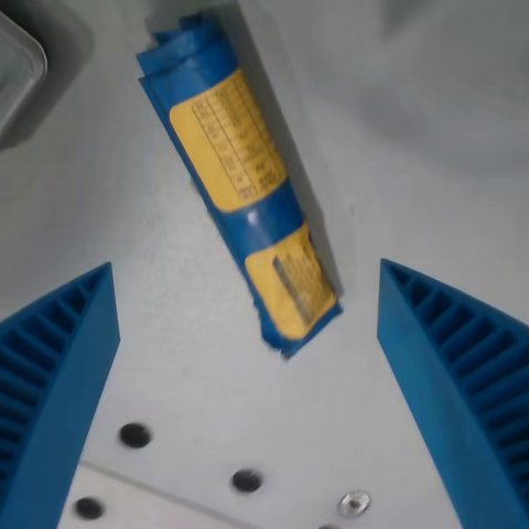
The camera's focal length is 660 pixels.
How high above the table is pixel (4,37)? approx. 18 millimetres
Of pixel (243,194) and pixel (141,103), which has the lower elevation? pixel (141,103)
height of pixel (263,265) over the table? approx. 28 millimetres
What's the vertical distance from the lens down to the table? approx. 290 millimetres
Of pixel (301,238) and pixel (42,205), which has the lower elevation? pixel (42,205)
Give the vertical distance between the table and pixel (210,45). approx. 26 millimetres
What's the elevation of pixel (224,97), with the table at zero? approx. 28 millimetres
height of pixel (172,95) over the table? approx. 24 millimetres
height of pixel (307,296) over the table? approx. 26 millimetres
